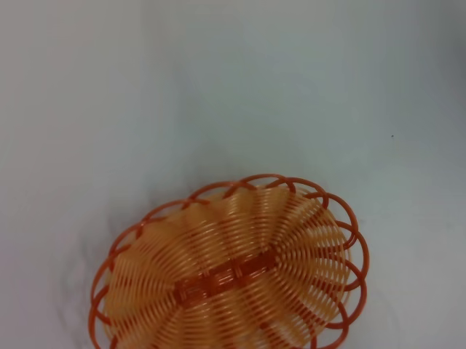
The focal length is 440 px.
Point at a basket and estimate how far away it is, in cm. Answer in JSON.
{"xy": [240, 265], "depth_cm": 29.4}
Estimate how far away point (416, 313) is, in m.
0.314
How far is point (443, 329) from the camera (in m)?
0.315
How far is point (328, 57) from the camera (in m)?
0.302
